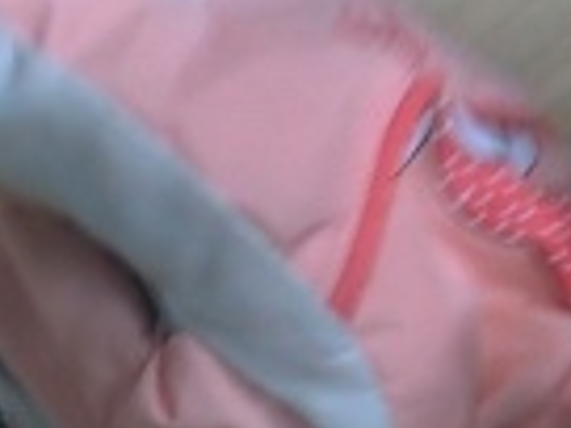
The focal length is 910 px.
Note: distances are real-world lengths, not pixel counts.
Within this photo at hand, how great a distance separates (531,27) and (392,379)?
7.81 inches

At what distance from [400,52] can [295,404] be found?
41 millimetres

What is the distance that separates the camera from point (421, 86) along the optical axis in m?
0.10

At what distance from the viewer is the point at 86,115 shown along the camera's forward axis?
0.279ft

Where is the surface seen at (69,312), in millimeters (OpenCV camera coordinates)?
(-25, 12, 104)

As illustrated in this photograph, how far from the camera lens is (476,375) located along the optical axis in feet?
0.31

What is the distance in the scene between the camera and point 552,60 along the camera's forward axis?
0.857ft

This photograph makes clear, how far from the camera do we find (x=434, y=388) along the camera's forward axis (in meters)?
0.09

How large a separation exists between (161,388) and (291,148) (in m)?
0.03

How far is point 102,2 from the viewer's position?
0.09 meters

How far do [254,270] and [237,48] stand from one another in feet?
0.08

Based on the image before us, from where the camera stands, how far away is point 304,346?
0.09 m

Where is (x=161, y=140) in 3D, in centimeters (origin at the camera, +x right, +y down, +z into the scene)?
(-1.2, -0.7, 8.5)

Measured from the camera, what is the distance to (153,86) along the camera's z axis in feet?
0.29

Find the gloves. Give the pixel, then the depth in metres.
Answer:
[249, 392], 0.092 metres
